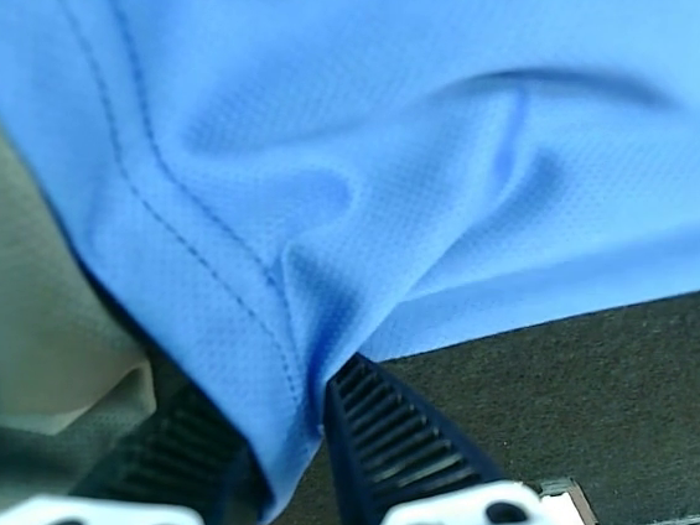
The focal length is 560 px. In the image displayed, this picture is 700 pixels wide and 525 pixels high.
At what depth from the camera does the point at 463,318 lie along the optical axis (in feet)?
0.423

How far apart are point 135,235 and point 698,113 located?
0.108 meters

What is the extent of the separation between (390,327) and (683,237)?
0.225 ft

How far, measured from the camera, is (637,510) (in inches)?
8.60

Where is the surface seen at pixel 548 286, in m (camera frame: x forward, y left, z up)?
(0.128, -0.045, -0.005)

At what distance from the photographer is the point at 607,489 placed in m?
0.205

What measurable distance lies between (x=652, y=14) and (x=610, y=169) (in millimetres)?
28

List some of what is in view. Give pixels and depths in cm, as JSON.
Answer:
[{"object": "blue shirt", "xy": [378, 149], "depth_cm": 10.1}]

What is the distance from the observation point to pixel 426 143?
0.331 feet

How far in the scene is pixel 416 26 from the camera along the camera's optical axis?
9.0 centimetres

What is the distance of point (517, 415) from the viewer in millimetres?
172

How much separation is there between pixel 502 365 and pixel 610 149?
0.069m

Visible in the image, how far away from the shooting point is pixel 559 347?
152 mm

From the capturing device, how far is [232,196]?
0.322 ft

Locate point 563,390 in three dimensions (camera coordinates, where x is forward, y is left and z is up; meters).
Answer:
(0.166, -0.062, -0.038)
